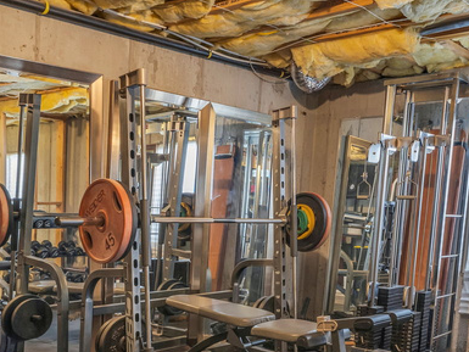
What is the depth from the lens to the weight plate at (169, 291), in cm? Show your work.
Edges: (170, 278), (169, 318)
True size across the line of sight: about 34.0 cm
Size in pixels = sqrt((170 - 169)^2 + (318 - 278)^2) = 40 px
Focal length: about 550 px
Depth = focal length * true size / size in pixels = 550 * 34.0 / 40 = 467.5 cm
